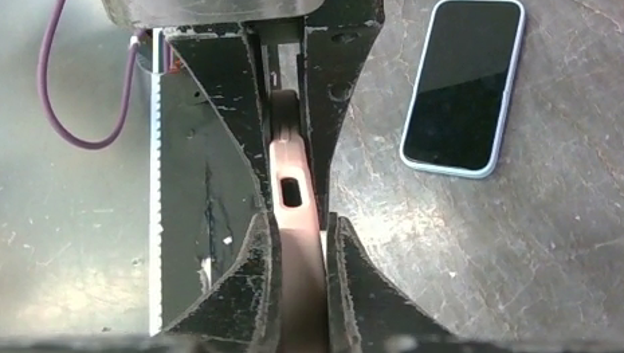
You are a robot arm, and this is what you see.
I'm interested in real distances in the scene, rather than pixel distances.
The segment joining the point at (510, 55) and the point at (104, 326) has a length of seventeen inches.
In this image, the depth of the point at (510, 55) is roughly eighteen inches.
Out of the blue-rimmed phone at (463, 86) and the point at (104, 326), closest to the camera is the blue-rimmed phone at (463, 86).
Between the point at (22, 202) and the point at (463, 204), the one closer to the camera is the point at (463, 204).
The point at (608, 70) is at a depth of seventeen inches.
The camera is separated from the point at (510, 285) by sixteen inches.
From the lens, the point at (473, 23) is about nineteen inches away.
